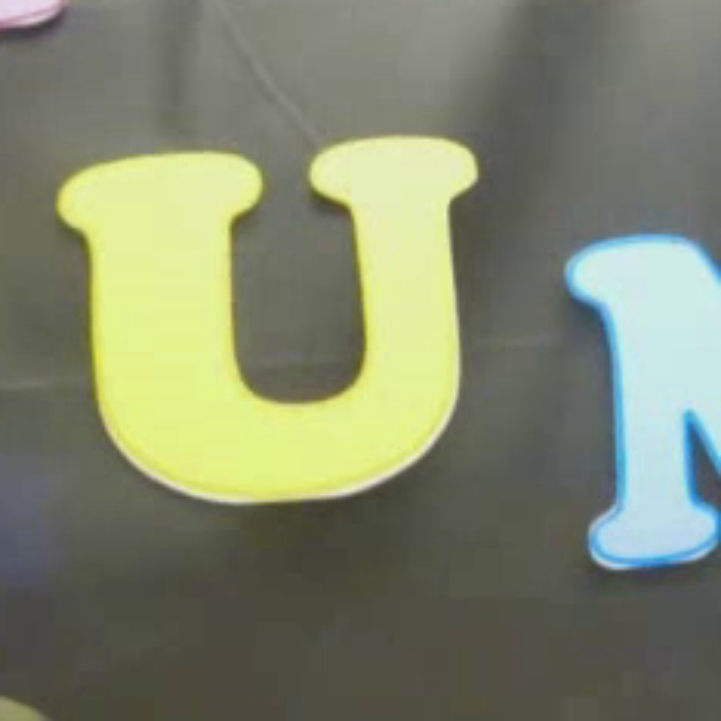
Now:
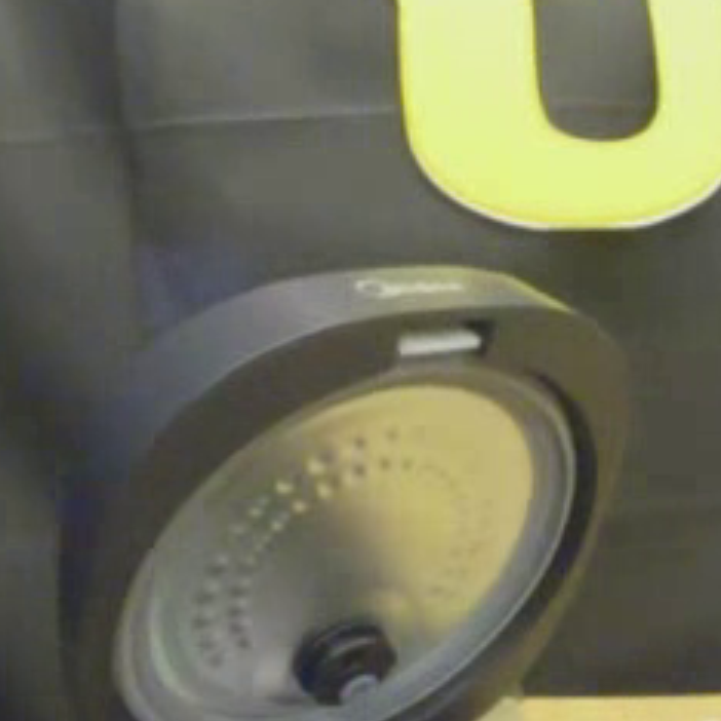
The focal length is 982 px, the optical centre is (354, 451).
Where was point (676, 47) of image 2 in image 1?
[386, 289]
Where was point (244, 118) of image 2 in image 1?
out of view
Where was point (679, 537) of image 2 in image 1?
out of view
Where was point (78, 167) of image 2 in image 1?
out of view
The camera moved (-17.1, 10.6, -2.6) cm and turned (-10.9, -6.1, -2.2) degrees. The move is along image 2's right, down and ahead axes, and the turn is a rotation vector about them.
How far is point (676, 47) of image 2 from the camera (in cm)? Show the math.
In image 1: (386, 289)
Lens distortion: too large to triangulate
Depth by eye ~ 79.0 cm
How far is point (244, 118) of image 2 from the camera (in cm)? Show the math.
In image 1: out of view, so can't triangulate
Depth by eye ~ 82.7 cm
